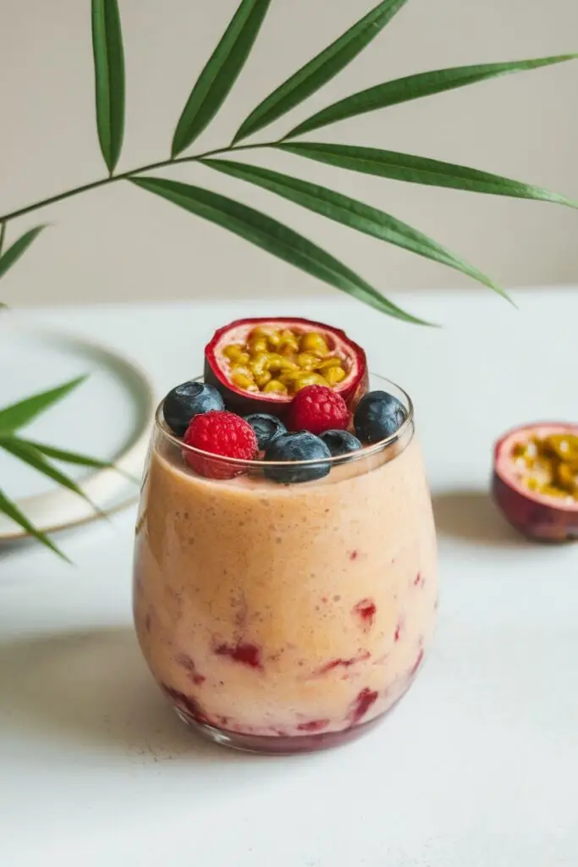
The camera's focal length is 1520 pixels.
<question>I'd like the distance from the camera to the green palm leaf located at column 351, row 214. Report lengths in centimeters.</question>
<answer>42.0 cm</answer>
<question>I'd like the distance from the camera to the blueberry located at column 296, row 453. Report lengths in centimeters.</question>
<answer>42.4 cm</answer>
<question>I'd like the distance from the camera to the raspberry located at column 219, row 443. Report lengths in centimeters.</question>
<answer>42.9 cm</answer>
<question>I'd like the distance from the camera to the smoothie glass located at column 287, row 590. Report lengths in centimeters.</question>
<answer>42.9 cm</answer>
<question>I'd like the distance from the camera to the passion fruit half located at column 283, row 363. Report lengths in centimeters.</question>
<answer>47.5 cm</answer>
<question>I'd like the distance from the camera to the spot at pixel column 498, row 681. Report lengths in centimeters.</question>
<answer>49.8 cm</answer>
